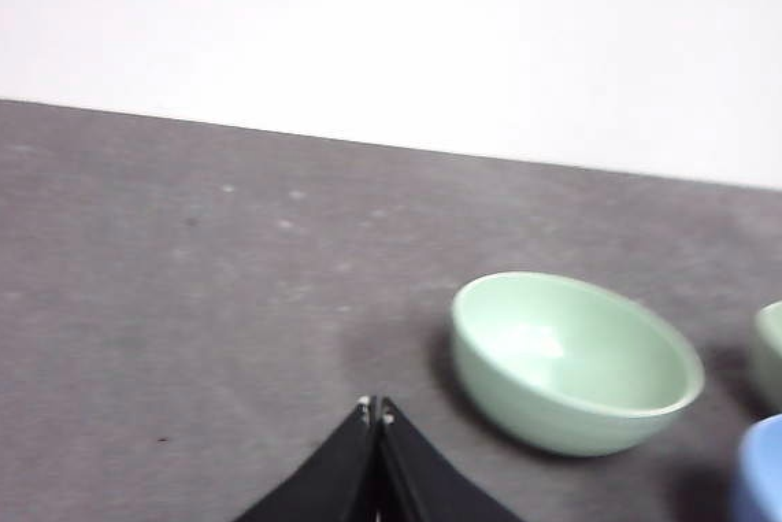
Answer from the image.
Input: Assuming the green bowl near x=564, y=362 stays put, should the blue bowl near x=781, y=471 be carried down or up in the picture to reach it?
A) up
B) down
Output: A) up
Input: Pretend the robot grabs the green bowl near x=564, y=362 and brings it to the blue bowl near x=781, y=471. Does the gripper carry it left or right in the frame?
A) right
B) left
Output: A) right
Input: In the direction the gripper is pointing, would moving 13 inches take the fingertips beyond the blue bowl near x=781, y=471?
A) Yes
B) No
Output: A) Yes
